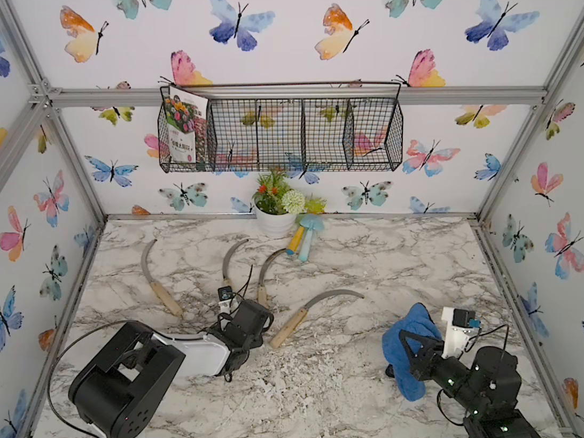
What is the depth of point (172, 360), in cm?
50.2
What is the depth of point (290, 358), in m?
0.942
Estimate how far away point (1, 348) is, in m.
0.841
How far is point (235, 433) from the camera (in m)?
0.838
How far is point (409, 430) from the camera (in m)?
0.843
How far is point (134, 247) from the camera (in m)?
1.160
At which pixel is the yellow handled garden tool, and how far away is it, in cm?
(296, 239), 115.2 cm
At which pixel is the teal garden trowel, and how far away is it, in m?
(312, 221), 1.191 m
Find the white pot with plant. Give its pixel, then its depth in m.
(278, 206), 1.071 m
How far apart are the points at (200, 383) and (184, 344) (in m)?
0.359
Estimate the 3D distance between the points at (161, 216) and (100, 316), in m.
0.384
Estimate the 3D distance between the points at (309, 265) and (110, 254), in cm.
56.7
